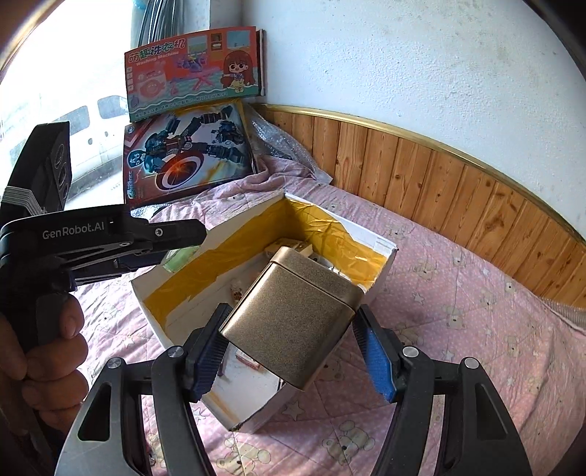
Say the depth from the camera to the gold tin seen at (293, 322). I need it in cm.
8.7
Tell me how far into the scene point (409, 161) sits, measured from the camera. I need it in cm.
49.3
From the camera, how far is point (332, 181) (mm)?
694
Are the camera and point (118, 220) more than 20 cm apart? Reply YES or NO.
NO
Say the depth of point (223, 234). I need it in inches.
13.4
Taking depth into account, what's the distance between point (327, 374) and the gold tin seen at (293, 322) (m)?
0.243
